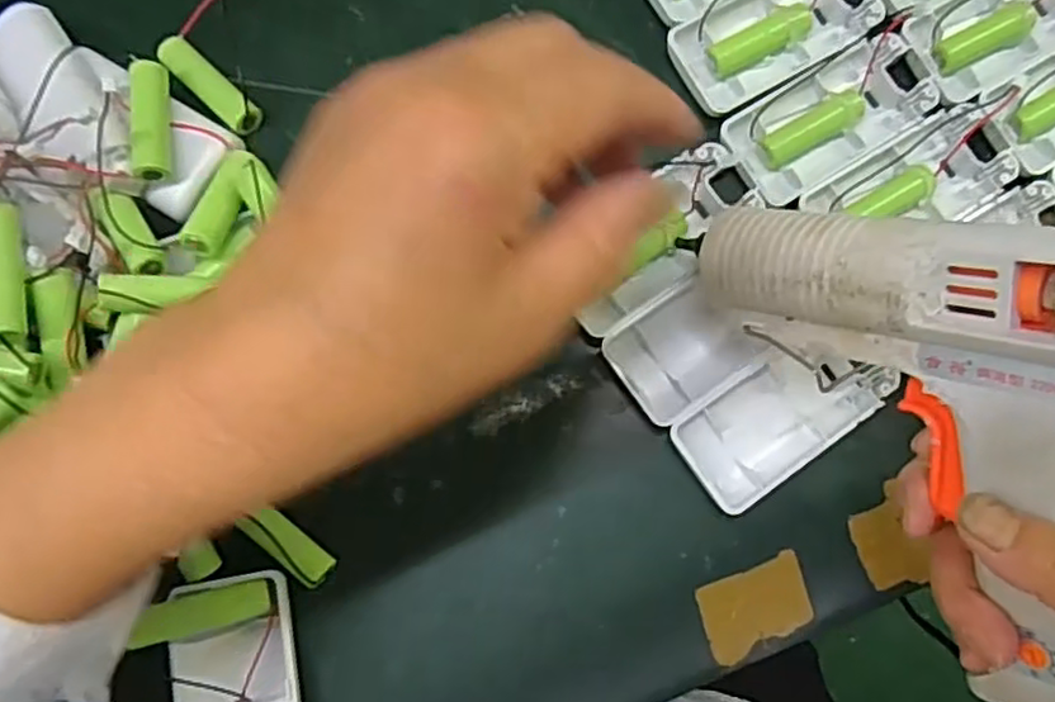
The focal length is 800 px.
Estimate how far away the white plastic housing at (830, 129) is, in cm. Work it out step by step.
Endpoints: (755, 194), (936, 87)
Actual span ≈ 9.3 cm
Span in the image = sqrt((936 - 755)^2 + (194 - 87)^2) = 210 px
Depth = focal length * actual span / span in the image = 800 * 9.3 / 210 = 35.4 cm
